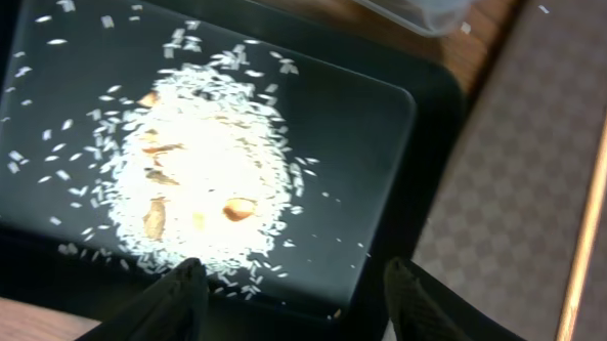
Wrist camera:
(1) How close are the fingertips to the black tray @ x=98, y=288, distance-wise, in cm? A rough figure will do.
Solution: About 16 centimeters
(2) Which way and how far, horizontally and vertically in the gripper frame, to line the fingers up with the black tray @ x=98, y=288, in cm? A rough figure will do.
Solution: 12 centimeters left, 9 centimeters down
